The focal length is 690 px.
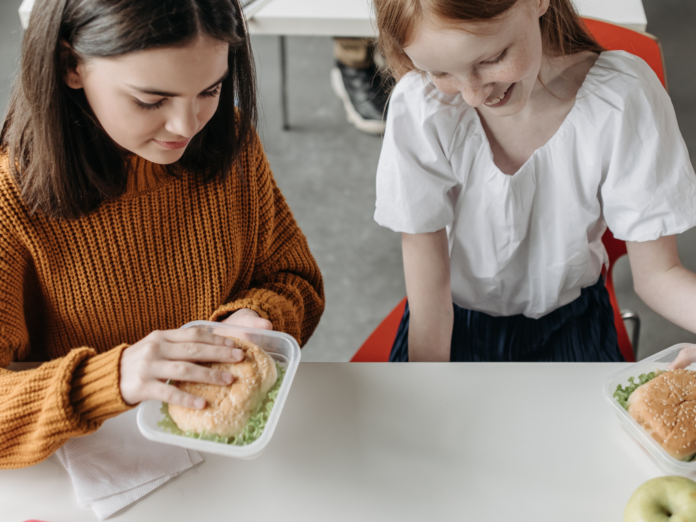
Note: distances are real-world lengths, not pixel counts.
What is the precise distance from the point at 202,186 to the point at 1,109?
2.32 meters

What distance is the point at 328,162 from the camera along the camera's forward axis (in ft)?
9.30

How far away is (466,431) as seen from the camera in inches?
38.7

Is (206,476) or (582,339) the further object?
(582,339)

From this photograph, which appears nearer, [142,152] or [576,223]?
[142,152]

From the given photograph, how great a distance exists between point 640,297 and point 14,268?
1.09m

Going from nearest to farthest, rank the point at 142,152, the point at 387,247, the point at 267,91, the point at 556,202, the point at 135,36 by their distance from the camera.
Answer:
1. the point at 135,36
2. the point at 142,152
3. the point at 556,202
4. the point at 387,247
5. the point at 267,91

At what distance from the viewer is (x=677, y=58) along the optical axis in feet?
10.7

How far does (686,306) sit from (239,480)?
0.78 metres

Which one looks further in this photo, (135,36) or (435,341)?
(435,341)

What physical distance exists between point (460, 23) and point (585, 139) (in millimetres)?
350

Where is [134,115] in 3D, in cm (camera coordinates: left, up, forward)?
(28, 19, 90)

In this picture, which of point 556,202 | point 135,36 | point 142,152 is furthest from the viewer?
point 556,202

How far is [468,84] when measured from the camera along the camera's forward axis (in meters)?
0.98

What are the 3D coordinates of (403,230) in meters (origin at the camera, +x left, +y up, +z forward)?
(-0.10, 0.05, 1.22)

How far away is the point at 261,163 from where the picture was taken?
4.00ft

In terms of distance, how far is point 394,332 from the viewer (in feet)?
4.90

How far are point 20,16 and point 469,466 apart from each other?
153 centimetres

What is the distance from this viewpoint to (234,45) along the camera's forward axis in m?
0.96

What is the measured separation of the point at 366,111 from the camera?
9.67 ft

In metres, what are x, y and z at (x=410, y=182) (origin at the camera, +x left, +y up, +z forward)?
(-0.11, 0.13, 1.18)

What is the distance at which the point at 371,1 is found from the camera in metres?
1.31

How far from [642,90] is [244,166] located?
67 cm
